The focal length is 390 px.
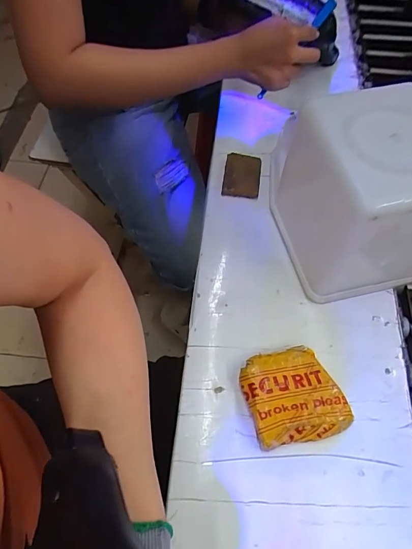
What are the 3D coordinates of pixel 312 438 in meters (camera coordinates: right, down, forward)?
(0.099, 0.154, 0.361)

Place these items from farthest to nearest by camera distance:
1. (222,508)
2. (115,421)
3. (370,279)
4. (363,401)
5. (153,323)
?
(153,323) → (370,279) → (363,401) → (222,508) → (115,421)

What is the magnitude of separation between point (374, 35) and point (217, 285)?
688 mm

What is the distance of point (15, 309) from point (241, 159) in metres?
0.934

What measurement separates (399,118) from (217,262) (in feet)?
0.767

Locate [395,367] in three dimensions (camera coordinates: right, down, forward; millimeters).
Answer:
(199, 98, 404)

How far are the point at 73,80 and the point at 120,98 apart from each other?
66 millimetres

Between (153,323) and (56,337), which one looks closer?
(56,337)

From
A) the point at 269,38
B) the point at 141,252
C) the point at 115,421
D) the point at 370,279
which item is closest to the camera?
the point at 115,421

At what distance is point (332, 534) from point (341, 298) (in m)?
0.227

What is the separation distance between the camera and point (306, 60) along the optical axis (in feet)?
1.638

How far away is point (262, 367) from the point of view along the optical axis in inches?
15.06

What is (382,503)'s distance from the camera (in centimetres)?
34.4

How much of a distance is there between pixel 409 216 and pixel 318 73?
466 mm

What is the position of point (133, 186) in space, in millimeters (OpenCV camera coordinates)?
(-128, -154, 678)

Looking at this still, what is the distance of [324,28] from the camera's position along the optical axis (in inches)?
21.88

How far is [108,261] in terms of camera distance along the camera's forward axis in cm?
29.6

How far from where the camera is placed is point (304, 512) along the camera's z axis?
34.0 cm

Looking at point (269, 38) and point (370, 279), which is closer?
point (370, 279)

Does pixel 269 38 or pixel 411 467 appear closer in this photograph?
pixel 411 467

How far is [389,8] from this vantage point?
2.770ft

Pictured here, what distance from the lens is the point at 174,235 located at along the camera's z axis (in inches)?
27.16

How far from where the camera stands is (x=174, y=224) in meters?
0.689
